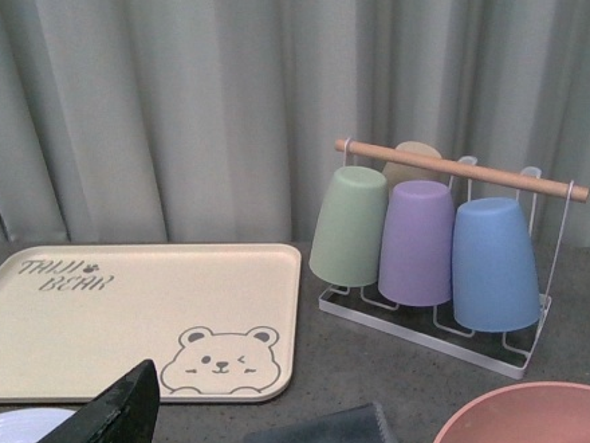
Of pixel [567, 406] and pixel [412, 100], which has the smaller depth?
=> pixel [567, 406]
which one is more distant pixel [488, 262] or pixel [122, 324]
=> pixel [122, 324]
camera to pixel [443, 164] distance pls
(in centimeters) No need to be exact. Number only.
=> 53
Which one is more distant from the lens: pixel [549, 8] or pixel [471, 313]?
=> pixel [549, 8]
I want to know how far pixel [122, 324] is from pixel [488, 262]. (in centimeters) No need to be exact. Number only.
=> 40
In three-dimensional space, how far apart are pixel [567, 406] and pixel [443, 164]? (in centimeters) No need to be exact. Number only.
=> 26
